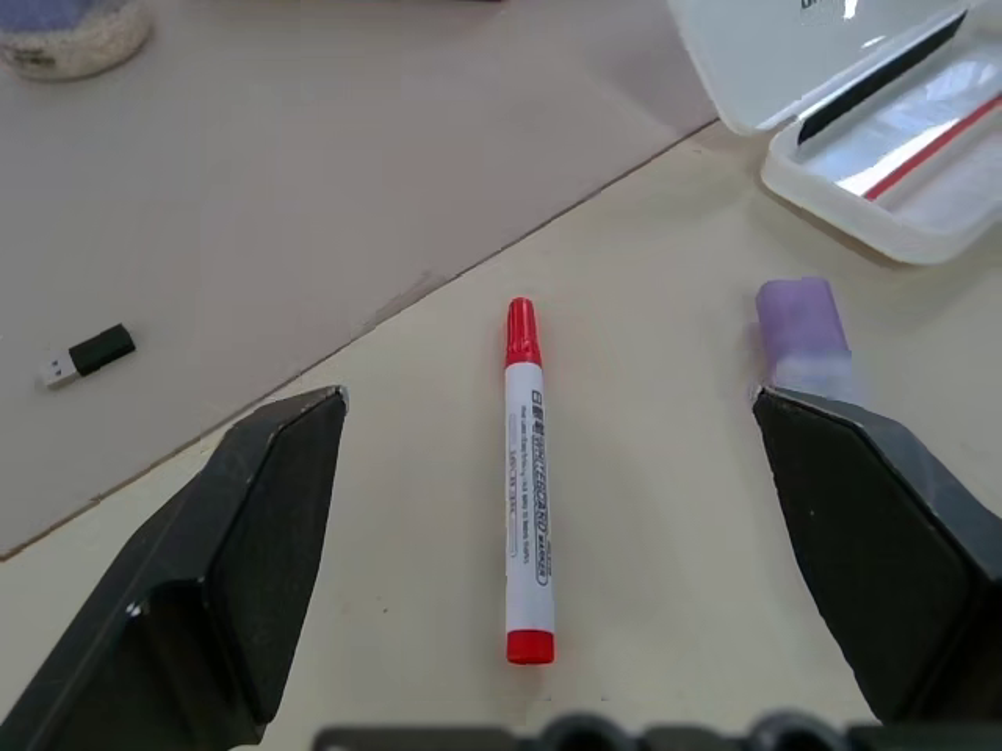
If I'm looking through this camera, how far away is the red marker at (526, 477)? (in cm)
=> About 19.9 cm.
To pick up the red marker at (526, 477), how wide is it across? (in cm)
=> Looks like 1.3 cm.
